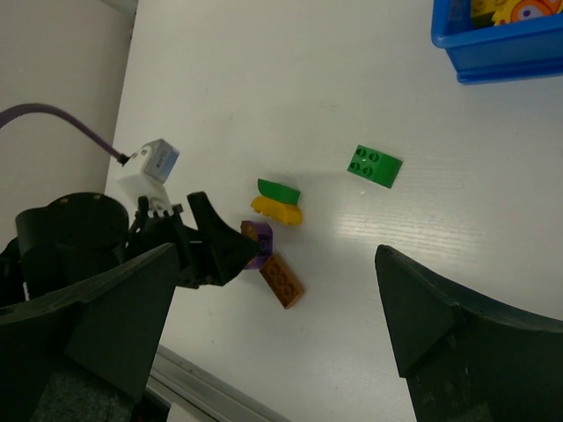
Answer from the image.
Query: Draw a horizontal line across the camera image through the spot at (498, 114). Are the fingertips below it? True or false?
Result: True
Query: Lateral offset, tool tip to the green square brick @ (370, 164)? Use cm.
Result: Right by 9.1 cm
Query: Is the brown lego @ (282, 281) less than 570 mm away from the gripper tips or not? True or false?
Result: True
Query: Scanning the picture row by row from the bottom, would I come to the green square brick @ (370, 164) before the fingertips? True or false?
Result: False
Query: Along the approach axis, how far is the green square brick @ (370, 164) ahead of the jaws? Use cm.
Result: 19.0 cm
